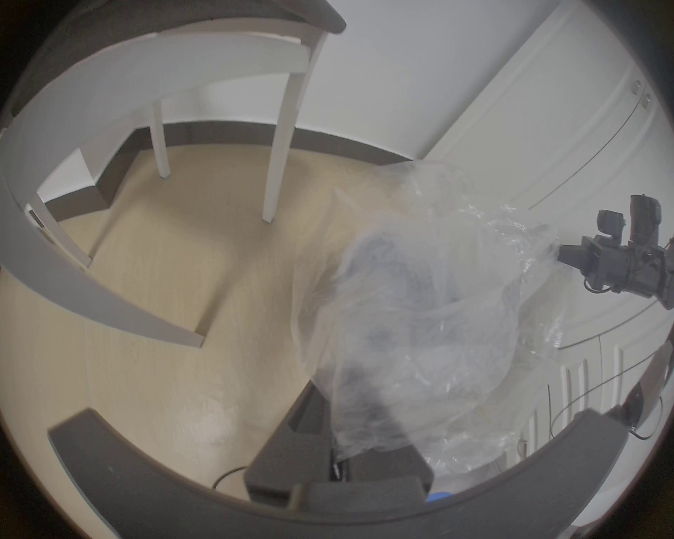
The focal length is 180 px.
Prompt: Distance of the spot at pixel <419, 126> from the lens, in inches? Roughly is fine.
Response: 26 in

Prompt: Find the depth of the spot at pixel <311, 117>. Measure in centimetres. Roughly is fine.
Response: 54 cm

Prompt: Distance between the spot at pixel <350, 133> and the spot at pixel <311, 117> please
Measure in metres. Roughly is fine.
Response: 0.18 m

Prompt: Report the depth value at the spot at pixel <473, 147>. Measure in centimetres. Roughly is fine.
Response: 43 cm

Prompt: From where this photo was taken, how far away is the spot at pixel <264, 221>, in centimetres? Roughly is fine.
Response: 45 cm

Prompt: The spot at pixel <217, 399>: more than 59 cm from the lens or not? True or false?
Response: false

